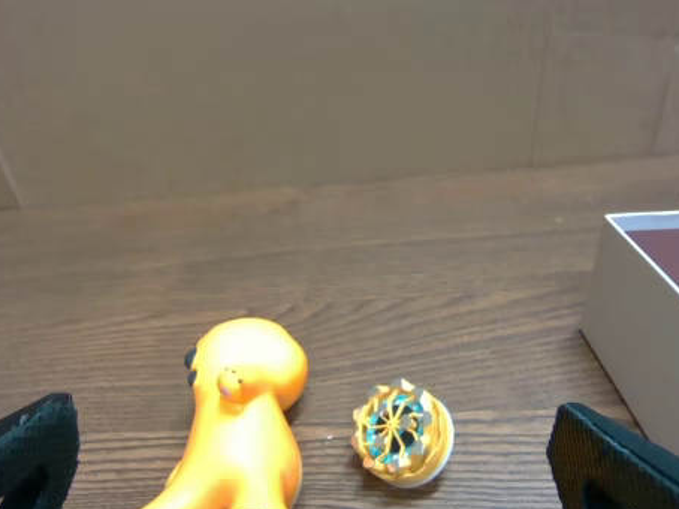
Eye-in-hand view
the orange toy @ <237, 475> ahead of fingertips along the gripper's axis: 7.0 centimeters
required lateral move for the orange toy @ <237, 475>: left
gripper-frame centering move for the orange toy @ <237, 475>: 3.3 centimeters to the left and 10.4 centimeters down
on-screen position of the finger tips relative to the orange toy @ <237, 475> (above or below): above
